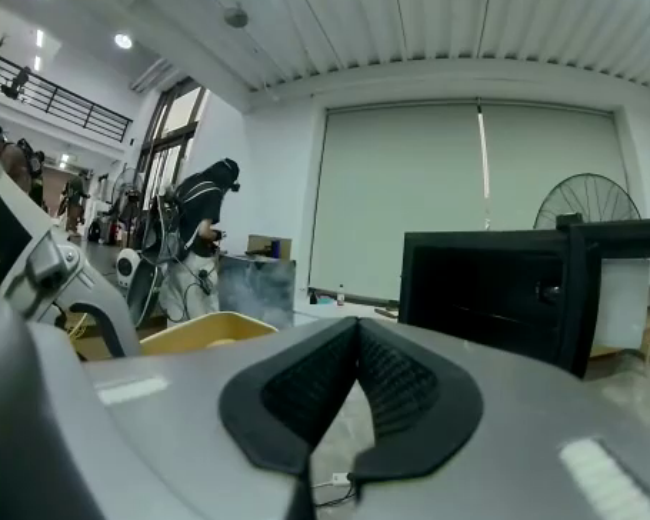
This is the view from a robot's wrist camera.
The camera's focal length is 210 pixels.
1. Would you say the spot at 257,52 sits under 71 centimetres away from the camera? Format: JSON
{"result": false}
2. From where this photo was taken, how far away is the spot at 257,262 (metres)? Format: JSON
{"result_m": 1.727}
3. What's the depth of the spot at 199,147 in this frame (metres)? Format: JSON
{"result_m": 2.986}
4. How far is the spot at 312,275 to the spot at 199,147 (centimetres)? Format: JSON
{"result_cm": 277.6}
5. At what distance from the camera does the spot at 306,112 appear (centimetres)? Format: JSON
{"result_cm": 215.8}
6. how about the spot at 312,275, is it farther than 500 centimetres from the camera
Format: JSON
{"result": false}
